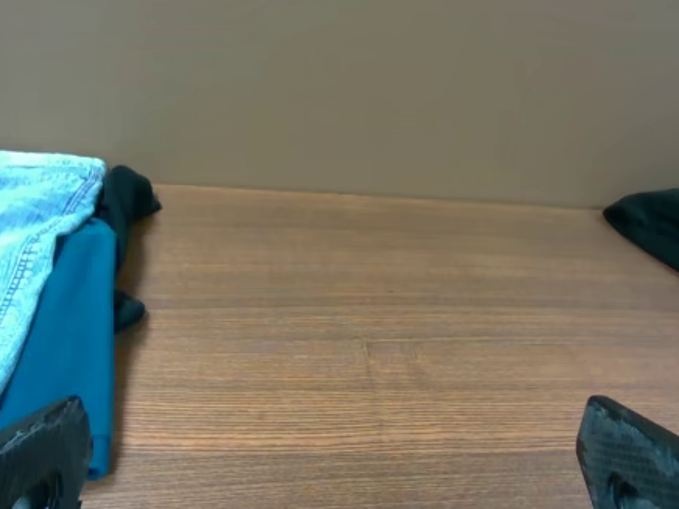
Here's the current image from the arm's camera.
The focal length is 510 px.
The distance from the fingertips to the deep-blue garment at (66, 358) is 27.1cm.
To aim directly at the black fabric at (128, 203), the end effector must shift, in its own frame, down.
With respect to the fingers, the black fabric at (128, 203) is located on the left.
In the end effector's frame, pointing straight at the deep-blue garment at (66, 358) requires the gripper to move down.
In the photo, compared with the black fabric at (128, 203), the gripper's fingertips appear lower.
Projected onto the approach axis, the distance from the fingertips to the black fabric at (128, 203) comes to 38.1cm.
